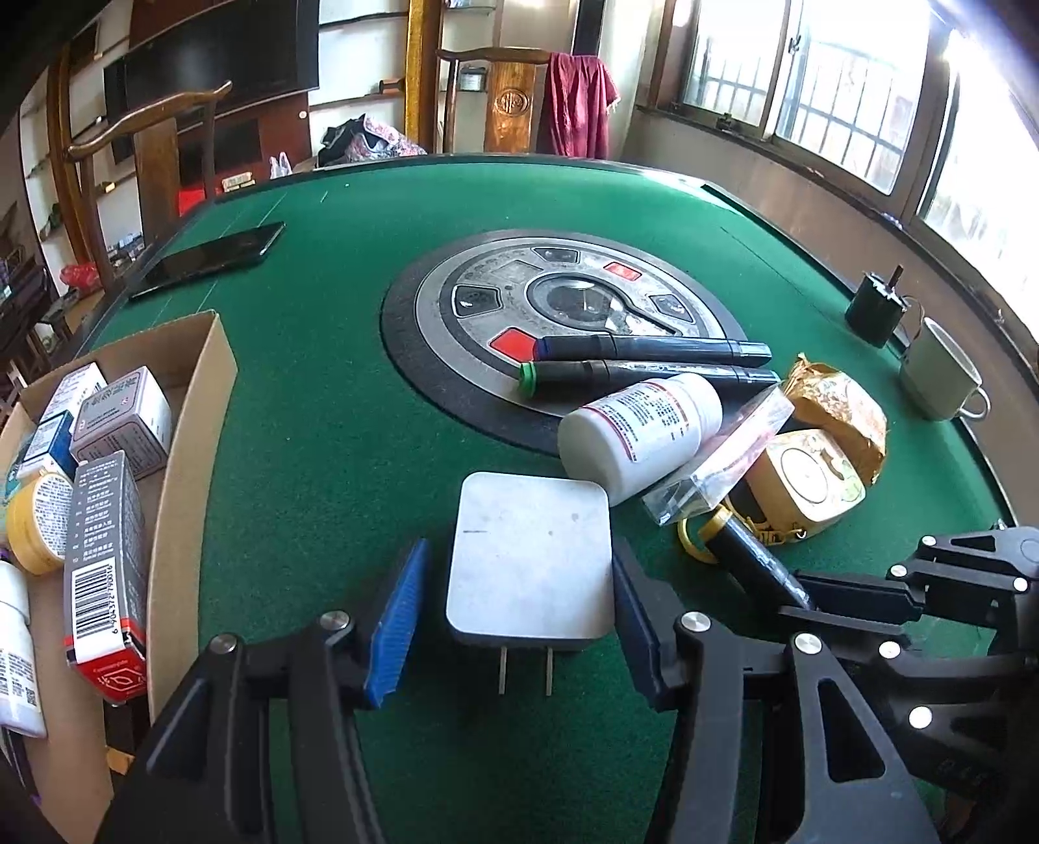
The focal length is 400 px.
Depth comparison of the cardboard box near (x=189, y=358) and the white pill bottle near (x=636, y=435): the farther is the cardboard box.
From where the picture was taken, the black phone is about 0.244 m away.
The white pill bottle near (x=636, y=435) is roughly 0.031 m across.
